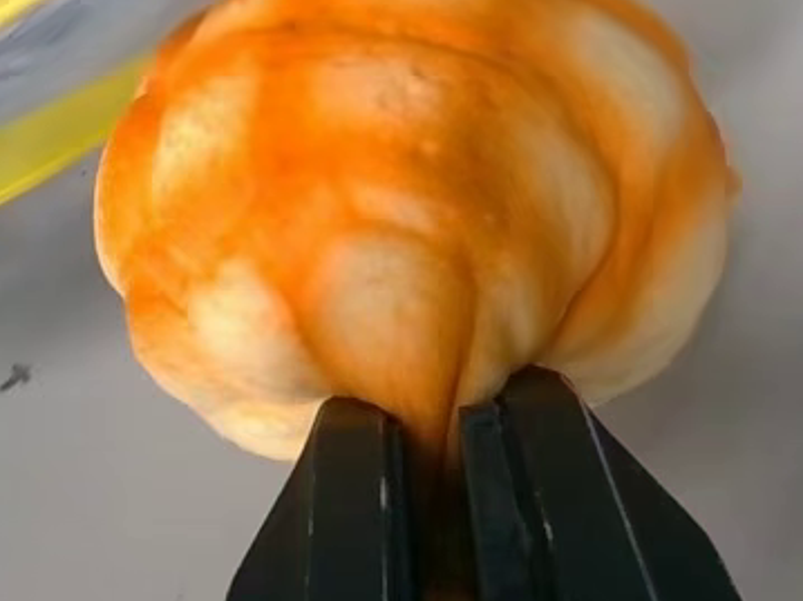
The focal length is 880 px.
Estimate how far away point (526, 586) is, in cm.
6.4
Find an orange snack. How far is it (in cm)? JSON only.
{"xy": [423, 168], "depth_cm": 7.7}
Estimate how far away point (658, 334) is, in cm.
9.9
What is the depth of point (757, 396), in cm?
13.8
